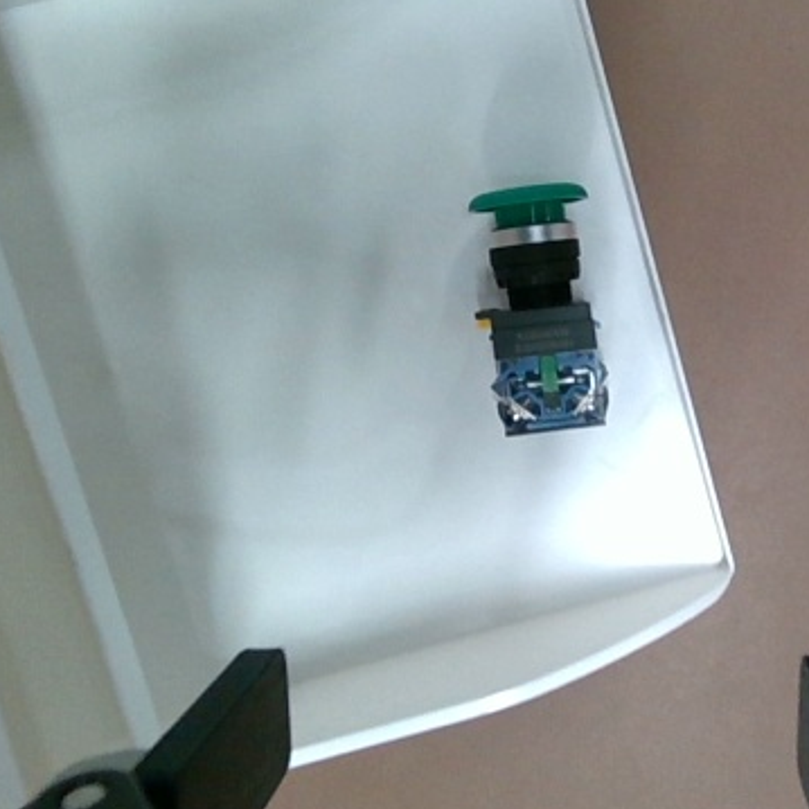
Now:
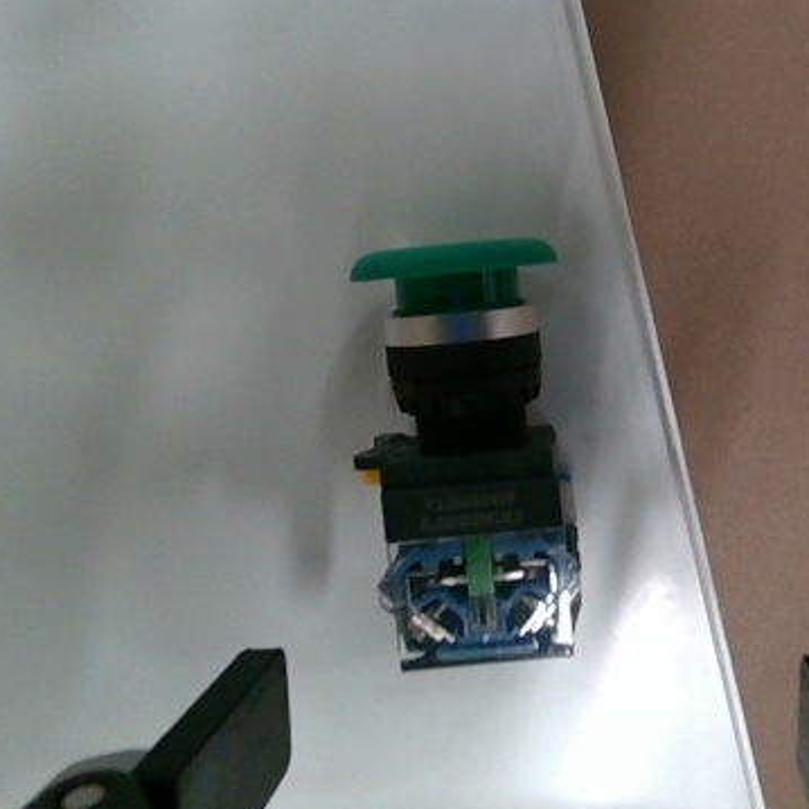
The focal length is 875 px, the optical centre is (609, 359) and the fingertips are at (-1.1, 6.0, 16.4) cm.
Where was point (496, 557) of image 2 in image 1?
[558, 368]
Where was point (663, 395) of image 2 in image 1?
[652, 273]
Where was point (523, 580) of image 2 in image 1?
[575, 382]
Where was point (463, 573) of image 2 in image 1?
[539, 379]
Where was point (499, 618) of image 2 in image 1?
[561, 405]
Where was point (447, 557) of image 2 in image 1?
[530, 369]
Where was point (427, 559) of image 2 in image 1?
[518, 370]
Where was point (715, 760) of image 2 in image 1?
[693, 510]
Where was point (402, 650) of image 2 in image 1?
[505, 425]
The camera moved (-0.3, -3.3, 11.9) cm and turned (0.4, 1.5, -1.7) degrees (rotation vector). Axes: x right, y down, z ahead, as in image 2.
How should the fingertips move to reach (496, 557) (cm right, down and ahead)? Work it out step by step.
Same point in image 1: (558, 368)
Lens distortion: small
Without the rotation = (558, 368) rotated by (-0.4, -1.5, 1.7) degrees = (535, 372)
Shift in y = 372 - 557 = -185 px
Pixels from centre = 372 - 359 = 13 px
Depth = (focal length × move down - pixels from centre × move ahead) / shift = (875 × (-3.3) - 13 × 11.9) / (-185) = (-2887.5 - 154.7) / (-185) = -3042.2 / (-185) = 16.4 cm
Right of the camera = (x - centre x) × depth / focal length = (496 - 609) × 16.4 / 875 = -2.1 cm
Down from the camera = (y - centre y) × depth / focal length = (557 - 359) × 16.4 / 875 = 3.7 cm
Offset = (right, down, depth) - fingertips = (-2.1, 3.7, 16.4) - (-1.1, 6.0, 16.4) = (-1.0, -2.3, 0.0) cm
Between the fingers? no
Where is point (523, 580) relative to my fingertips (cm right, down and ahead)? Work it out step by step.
Same point in image 1: (575, 382)
Lens distortion: small
Without the rotation = (575, 382) rotated by (-0.4, -1.5, 1.7) degrees = (551, 387)
Shift in y = 387 - 580 = -193 px
Pixels from centre = 387 - 359 = 28 px
Depth = (focal length × move down - pixels from centre × move ahead) / shift = (875 × (-3.3) - 28 × 11.9) / (-193) = (-2887.5 - 333.2) / (-193) = -3220.7 / (-193) = 16.7 cm
Right of the camera = (x - centre x) × depth / focal length = (523 - 609) × 16.7 / 875 = -1.6 cm
Down from the camera = (y - centre y) × depth / focal length = (580 - 359) × 16.7 / 875 = 4.2 cm
Offset = (right, down, depth) - fingertips = (-1.6, 4.2, 16.7) - (-1.1, 6.0, 16.4) = (-0.5, -1.8, 0.3) cm
Between the fingers? maybe
